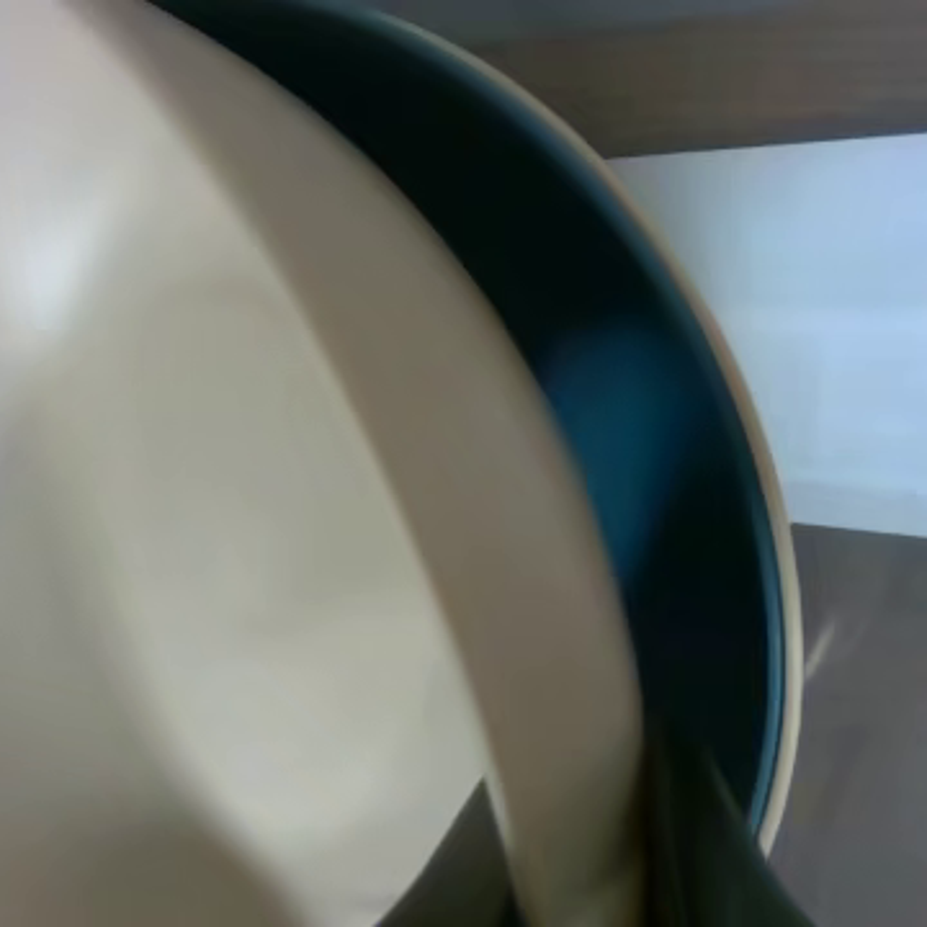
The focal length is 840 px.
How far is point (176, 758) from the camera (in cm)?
14.9
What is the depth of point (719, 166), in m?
0.16
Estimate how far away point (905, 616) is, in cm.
16.5
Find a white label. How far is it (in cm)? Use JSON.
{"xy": [871, 338], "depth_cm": 15.7}
